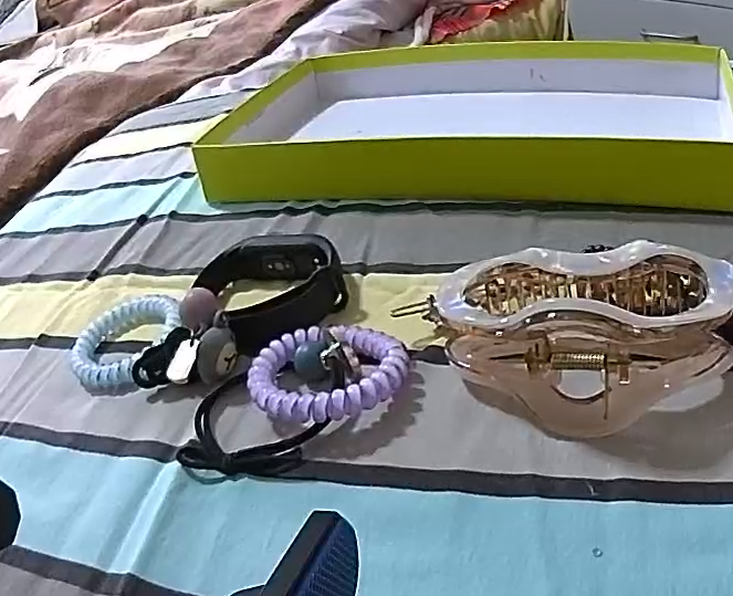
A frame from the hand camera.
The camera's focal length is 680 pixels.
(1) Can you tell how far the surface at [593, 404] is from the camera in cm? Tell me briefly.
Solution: About 18.0 centimetres.
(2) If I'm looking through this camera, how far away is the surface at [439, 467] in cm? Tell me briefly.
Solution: Maybe 18.8 centimetres.
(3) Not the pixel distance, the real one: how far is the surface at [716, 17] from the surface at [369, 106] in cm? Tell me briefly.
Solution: Estimated: 75.3 centimetres.
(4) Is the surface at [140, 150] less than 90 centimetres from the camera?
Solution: yes
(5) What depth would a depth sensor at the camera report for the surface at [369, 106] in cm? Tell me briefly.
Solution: 43.2 centimetres or so.
